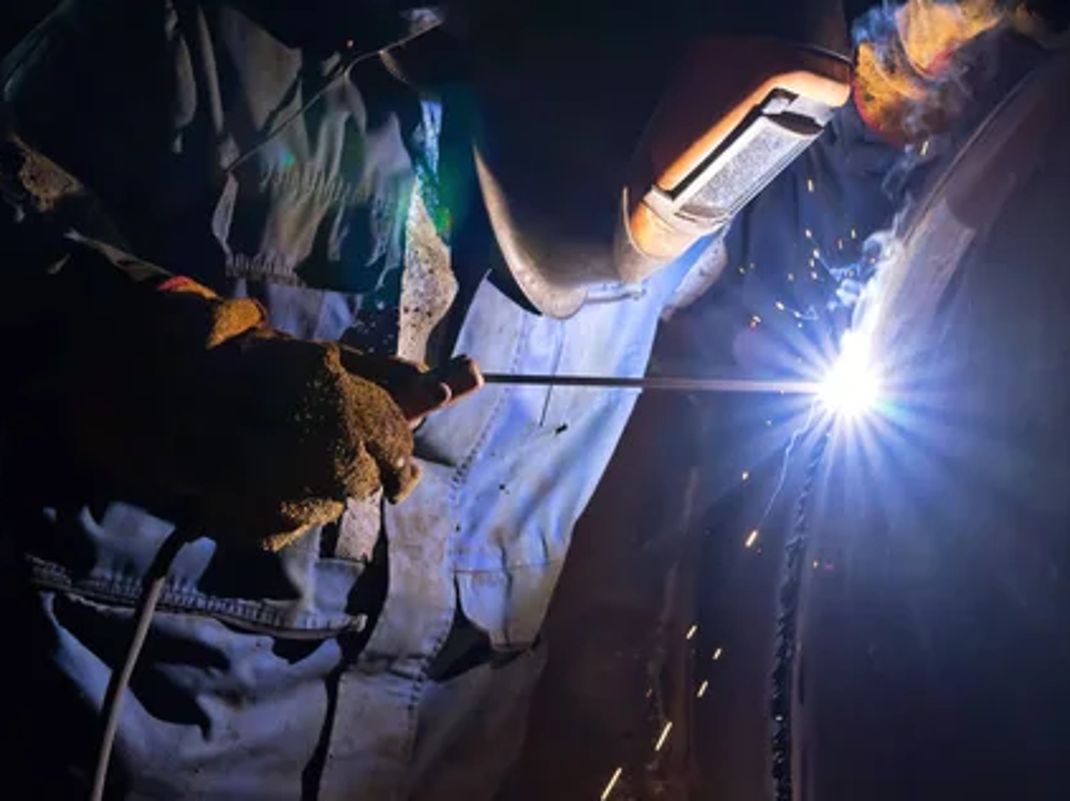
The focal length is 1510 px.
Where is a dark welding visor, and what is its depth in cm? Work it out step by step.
Location: (723, 140)
Opposite edges: (617, 257), (807, 49)
Apparent size = sqrt((807 - 617)^2 + (257 - 49)^2) = 282 px
Actual size ≈ 19.5 cm
Depth = focal length * actual size / apparent size = 1510 * 19.5 / 282 = 104.4 cm
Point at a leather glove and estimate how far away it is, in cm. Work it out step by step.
Location: (244, 416)
Opposite edges: (72, 381), (412, 447)
Apparent size = sqrt((412 - 72)^2 + (447 - 381)^2) = 346 px
Actual size ≈ 21.5 cm
Depth = focal length * actual size / apparent size = 1510 * 21.5 / 346 = 93.8 cm
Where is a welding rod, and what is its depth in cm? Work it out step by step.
Location: (660, 384)
Opposite edges: (485, 378), (820, 389)
Apparent size = sqrt((820 - 485)^2 + (389 - 378)^2) = 335 px
Actual size ≈ 22.8 cm
Depth = focal length * actual size / apparent size = 1510 * 22.8 / 335 = 102.8 cm
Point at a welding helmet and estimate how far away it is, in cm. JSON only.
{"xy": [642, 64], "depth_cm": 106.0}
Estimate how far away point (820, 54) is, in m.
1.033
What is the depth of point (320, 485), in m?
0.924
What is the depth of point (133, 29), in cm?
108.2
